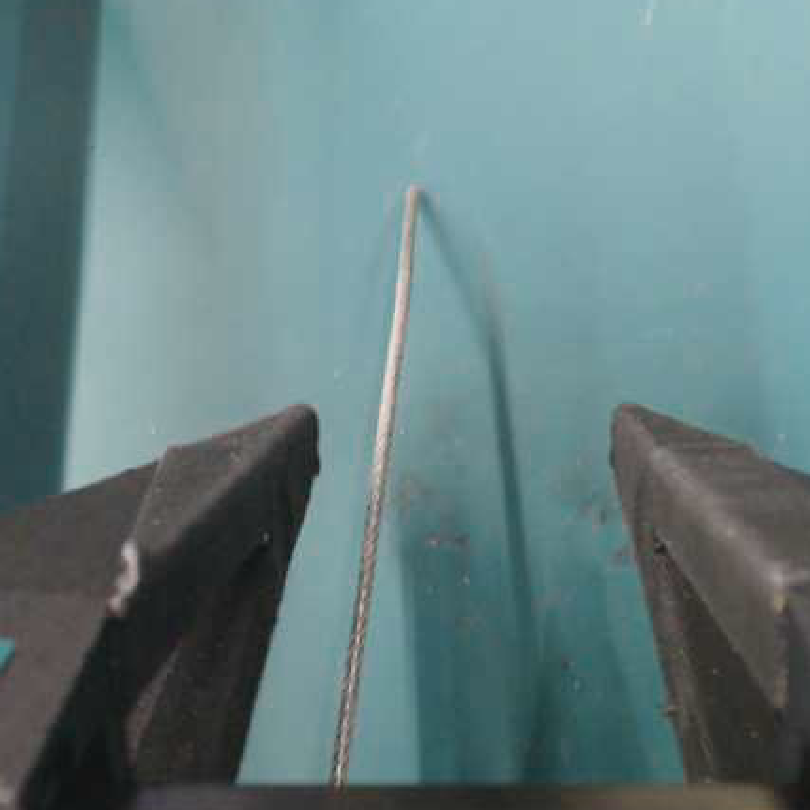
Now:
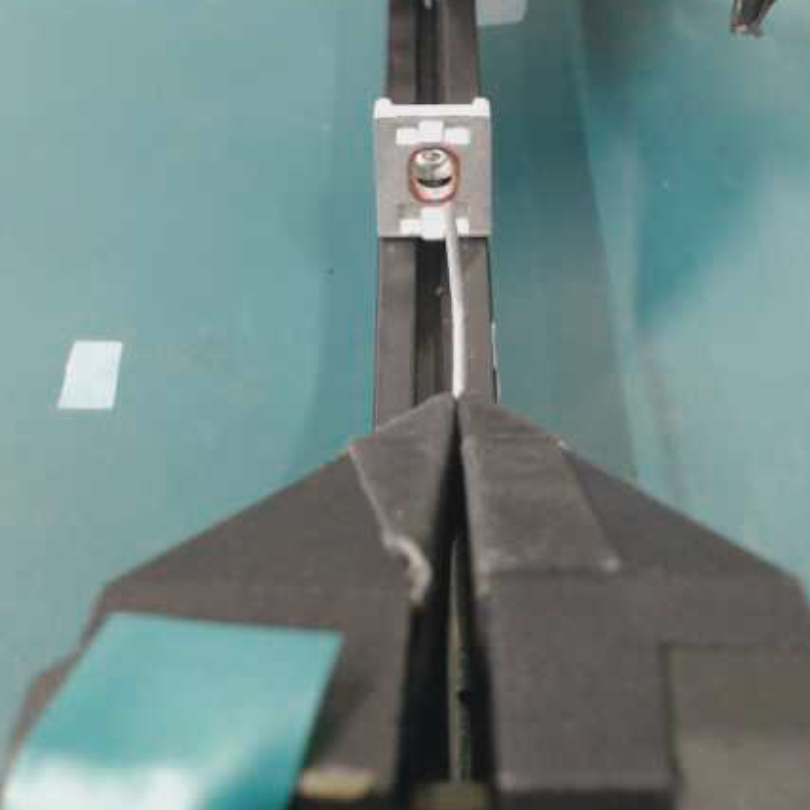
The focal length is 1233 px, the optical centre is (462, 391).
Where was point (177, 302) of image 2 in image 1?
out of view
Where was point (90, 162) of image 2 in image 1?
out of view
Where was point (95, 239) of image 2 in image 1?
out of view
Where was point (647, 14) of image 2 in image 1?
out of view
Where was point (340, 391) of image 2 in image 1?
out of view
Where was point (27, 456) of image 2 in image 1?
out of view
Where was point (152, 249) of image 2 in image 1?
out of view
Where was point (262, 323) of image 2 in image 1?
out of view
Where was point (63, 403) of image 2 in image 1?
out of view
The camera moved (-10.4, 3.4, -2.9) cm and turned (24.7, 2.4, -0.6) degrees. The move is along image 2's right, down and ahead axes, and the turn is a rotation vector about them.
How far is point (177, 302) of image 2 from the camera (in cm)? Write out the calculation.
Same point in image 1: out of view, so can't triangulate
Depth by eye ≈ 25.9 cm
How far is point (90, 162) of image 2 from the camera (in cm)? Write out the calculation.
Same point in image 1: out of view, so can't triangulate
Depth by eye ≈ 28.8 cm
